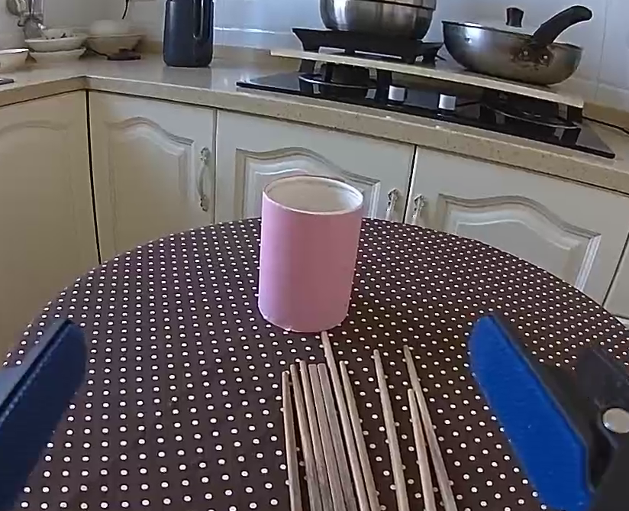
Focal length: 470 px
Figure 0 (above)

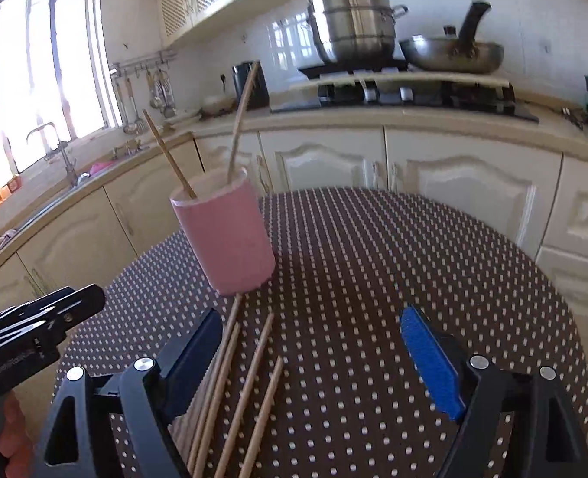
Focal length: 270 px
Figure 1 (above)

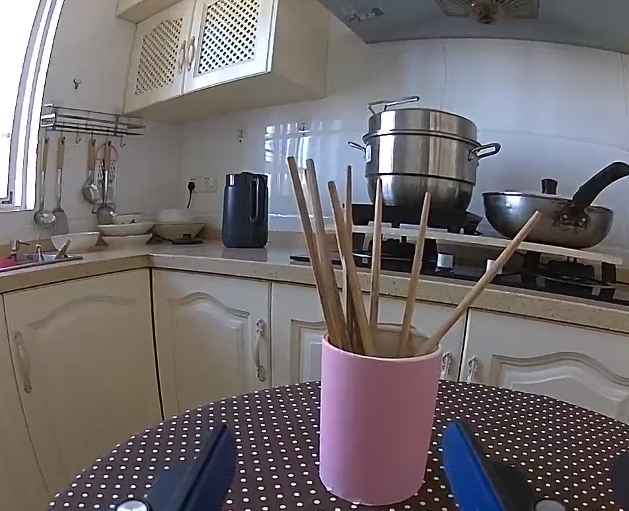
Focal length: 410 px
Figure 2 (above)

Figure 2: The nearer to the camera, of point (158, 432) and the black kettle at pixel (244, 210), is point (158, 432).
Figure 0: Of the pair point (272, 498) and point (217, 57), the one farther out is point (217, 57).
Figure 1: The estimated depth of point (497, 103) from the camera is 489 millimeters.
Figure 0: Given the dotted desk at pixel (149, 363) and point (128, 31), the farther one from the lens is point (128, 31).
